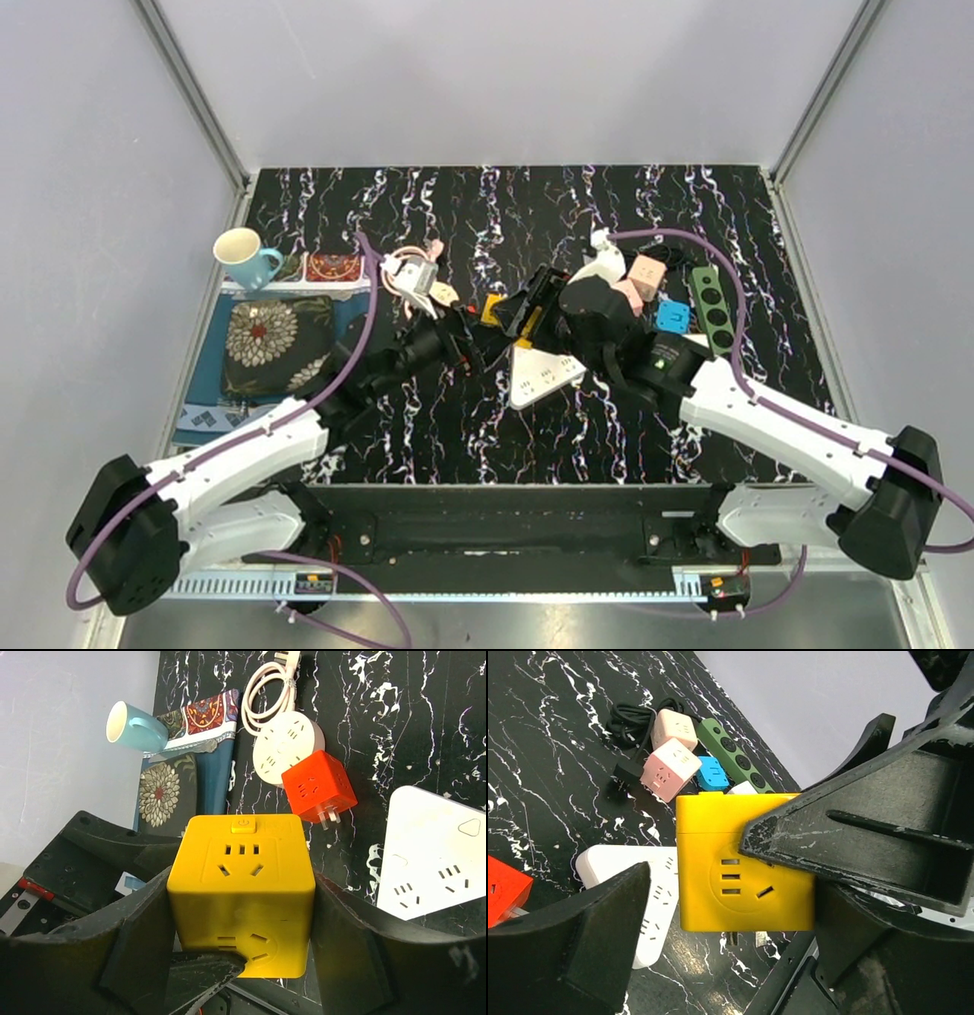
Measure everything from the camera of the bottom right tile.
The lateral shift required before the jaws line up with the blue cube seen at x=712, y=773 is 35 millimeters to the left.
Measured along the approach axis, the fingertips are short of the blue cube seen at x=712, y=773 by 338 millimeters.
